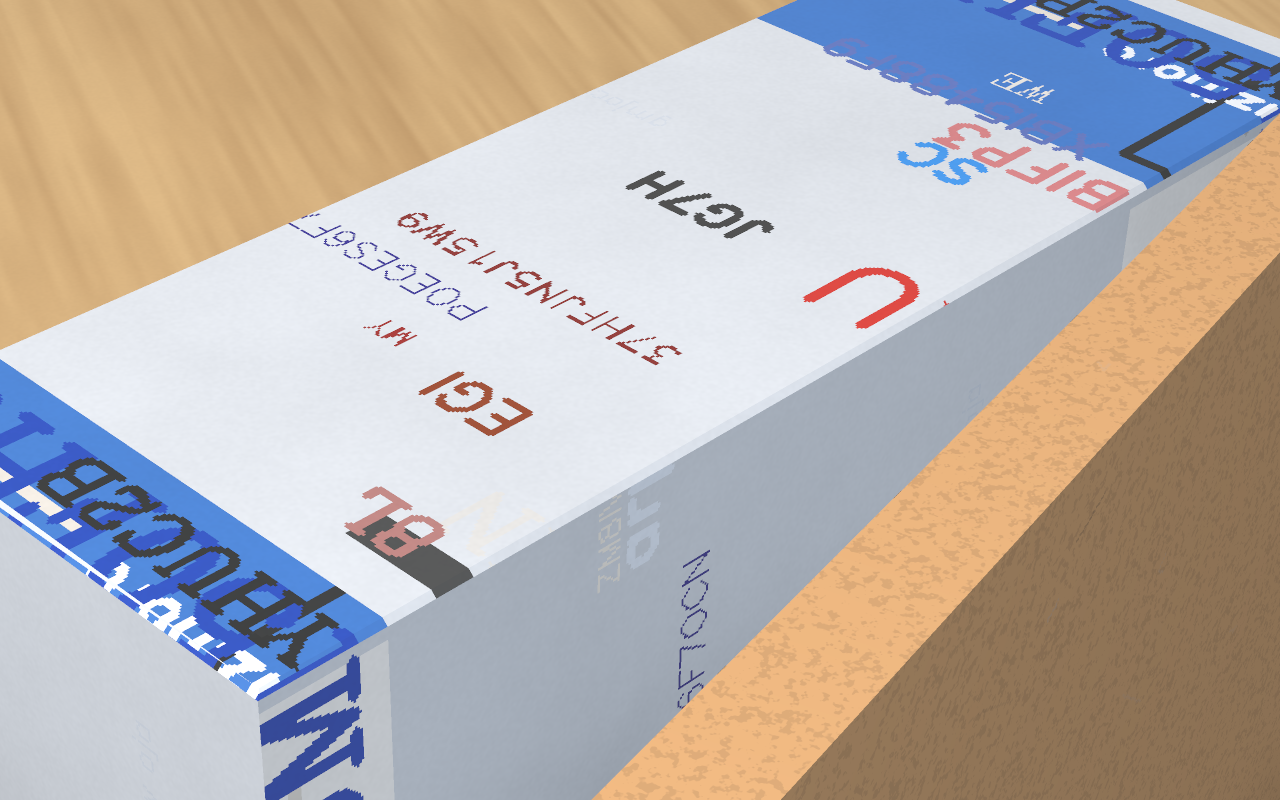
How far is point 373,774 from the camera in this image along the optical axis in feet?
0.942

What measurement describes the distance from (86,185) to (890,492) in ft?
0.685

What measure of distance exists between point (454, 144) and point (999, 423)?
0.305 meters

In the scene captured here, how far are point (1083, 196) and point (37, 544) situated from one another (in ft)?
0.497

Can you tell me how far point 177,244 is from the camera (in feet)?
1.560

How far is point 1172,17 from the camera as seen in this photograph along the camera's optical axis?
40.8 centimetres

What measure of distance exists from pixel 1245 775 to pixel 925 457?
0.066 m

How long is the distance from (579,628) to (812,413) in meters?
0.042

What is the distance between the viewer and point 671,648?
0.321m

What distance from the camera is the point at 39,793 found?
317 millimetres

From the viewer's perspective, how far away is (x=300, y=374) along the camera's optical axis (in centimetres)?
31.7

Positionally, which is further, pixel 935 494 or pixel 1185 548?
pixel 1185 548

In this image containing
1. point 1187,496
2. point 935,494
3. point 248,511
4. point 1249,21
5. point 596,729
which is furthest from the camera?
point 1249,21

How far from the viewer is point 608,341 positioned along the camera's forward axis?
32.5cm

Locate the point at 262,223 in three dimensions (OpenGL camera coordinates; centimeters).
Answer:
(-7.0, 3.3, -48.3)

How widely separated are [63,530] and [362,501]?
3.3 cm

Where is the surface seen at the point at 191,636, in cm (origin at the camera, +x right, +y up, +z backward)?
(-4.7, -2.5, -27.5)

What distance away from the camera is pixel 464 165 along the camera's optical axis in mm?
362

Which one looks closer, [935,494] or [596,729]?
[935,494]

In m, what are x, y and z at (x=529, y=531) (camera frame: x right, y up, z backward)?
(-0.012, -0.015, -0.292)

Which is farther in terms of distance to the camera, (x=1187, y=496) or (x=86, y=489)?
(x=86, y=489)

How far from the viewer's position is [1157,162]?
0.368m

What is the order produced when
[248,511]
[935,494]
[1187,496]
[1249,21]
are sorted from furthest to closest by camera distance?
1. [1249,21]
2. [248,511]
3. [1187,496]
4. [935,494]
